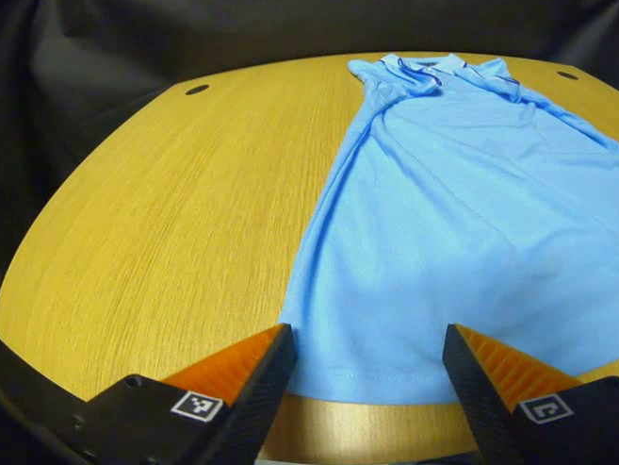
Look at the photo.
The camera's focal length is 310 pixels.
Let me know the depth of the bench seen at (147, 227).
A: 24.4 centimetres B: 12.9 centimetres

A

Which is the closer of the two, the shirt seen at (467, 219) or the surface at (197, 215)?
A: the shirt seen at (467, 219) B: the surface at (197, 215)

A

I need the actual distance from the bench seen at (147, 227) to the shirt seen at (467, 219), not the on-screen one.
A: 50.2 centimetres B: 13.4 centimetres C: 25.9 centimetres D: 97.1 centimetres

C

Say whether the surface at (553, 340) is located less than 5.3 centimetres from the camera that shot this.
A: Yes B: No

B

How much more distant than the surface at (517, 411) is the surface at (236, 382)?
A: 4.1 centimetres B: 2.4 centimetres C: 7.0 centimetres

A

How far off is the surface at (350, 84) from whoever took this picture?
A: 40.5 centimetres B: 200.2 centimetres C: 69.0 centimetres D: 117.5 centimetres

A

